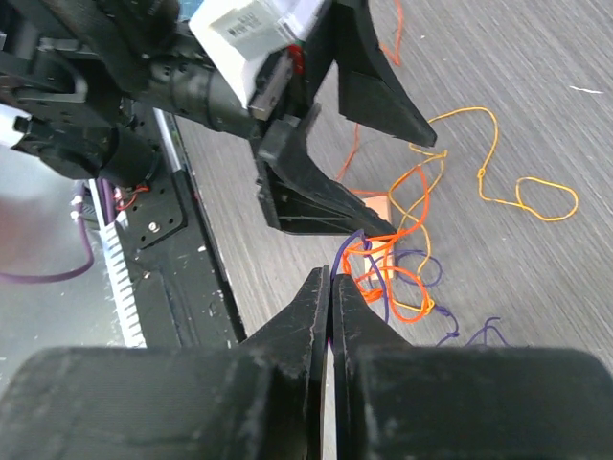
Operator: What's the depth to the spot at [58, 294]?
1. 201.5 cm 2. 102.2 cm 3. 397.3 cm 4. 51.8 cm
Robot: 4
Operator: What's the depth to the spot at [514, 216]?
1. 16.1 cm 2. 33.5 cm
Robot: 2
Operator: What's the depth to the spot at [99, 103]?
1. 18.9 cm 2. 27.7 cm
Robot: 2
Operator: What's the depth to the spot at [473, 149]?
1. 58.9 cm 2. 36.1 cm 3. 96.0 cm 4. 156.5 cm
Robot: 2
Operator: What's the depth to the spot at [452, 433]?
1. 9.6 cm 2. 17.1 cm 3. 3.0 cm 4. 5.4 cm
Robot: 3
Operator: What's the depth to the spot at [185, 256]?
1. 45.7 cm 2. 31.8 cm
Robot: 1
